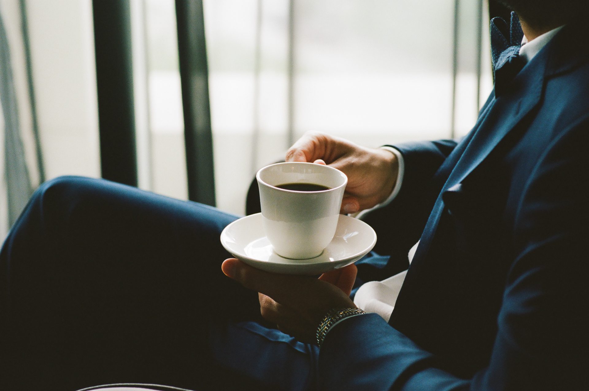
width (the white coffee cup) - 8.4 centimetres
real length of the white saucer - 13.7 centimetres
